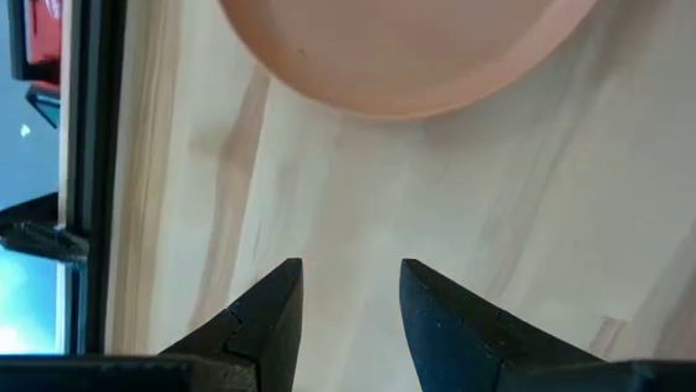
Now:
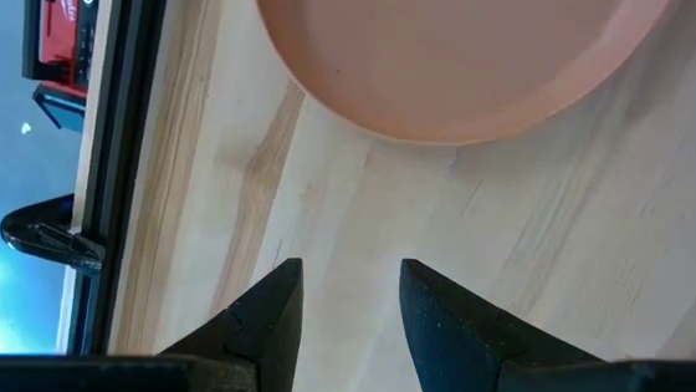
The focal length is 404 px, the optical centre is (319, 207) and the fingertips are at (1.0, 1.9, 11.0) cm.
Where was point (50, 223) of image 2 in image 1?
[36, 221]
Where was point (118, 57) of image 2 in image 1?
[84, 53]
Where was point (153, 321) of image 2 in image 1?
[145, 314]
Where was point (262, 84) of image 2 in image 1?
[228, 68]
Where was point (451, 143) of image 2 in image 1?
[418, 115]
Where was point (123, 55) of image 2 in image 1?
[88, 50]
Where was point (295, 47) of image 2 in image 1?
[256, 31]
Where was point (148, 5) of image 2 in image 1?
[108, 0]
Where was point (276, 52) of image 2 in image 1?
[238, 38]
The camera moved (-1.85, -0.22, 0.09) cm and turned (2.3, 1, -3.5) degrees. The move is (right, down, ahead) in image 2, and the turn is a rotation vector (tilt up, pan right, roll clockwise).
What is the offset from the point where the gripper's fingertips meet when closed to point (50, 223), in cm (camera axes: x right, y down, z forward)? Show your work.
Match in image 1: (36, 221)
Lens distortion: small
Corrected for the turn = (36, 221) rotated by (-2.3, -1, 3.5) degrees = (24, 220)
Disparity in x = 24 - 50 = -26 px
Pixels from centre = 24 - 319 = -295 px
Depth = (focal length × move right - pixels from centre × move ahead) / disparity = (404 × (-1.85) - (-295) × 0.09) / (-26) = (-747.4 - (-26.55)) / (-26) = -720.85 / (-26) = 27.7 cm
Right of the camera ≈ -18.7 cm
Down from the camera ≈ 1.1 cm
From the fingertips = (right, down, depth) - fingertips = (-18.7, 1.1, 27.7) - (1.0, 1.9, 11.0) = (-19.7, -0.8, 16.7) cm
Would closing now pinch that exact spot? no
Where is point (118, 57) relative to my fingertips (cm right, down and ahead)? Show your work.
Match in image 1: (84, 53)
Lens distortion: small
Corrected for the turn = (84, 53) rotated by (-2.3, -1, 3.5) degrees = (87, 56)
Disparity in x = 87 - 118 = -31 px
Pixels from centre = 87 - 319 = -232 px
Depth = (focal length × move right - pixels from centre × move ahead) / disparity = (404 × (-1.85) - (-232) × 0.09) / (-31) = (-747.4 - (-20.88)) / (-31) = -726.52 / (-31) = 23.4 cm
Right of the camera ≈ -11.8 cm
Down from the camera ≈ -8.8 cm
From the fingertips = (right, down, depth) - fingertips = (-11.8, -8.8, 23.4) - (1.0, 1.9, 11.0) = (-12.8, -10.7, 12.4) cm
Would closing now pinch that exact spot? no
